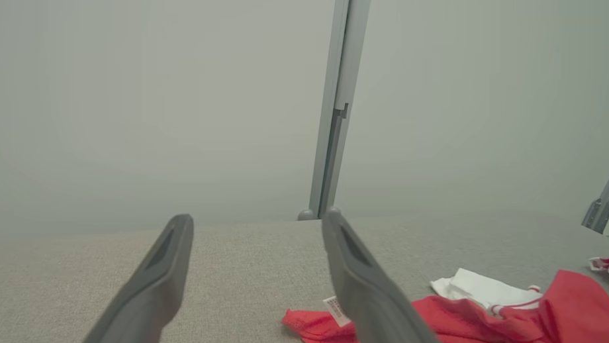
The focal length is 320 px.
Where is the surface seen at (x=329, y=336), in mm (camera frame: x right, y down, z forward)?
(21, 141, 269)

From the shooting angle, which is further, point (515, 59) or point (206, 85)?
point (515, 59)

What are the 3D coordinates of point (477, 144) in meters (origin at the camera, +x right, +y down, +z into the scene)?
(0.449, -0.068, 0.915)

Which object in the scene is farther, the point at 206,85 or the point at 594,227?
the point at 594,227

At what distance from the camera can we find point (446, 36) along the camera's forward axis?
2.541 feet

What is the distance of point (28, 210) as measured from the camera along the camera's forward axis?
1.918ft

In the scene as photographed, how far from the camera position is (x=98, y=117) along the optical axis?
1.906ft

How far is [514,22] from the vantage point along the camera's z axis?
2.678 ft

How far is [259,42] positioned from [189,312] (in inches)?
20.68

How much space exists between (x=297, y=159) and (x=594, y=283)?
1.778ft

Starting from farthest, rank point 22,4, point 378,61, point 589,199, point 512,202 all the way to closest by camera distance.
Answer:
point 589,199 > point 512,202 > point 378,61 > point 22,4

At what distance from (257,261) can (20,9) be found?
0.56 metres

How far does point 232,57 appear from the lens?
2.082 ft

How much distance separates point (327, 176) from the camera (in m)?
0.81

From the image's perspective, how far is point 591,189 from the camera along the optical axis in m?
1.13

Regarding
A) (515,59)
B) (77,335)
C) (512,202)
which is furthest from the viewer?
(512,202)

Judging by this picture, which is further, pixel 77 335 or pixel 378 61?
pixel 378 61

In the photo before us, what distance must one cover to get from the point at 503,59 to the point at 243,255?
798 millimetres

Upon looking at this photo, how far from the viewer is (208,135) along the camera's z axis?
0.67m

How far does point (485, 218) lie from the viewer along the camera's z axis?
587 millimetres

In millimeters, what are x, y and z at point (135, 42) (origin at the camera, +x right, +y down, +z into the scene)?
(-302, -232, 565)

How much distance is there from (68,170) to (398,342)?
0.72 m

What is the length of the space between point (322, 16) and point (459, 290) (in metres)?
0.55
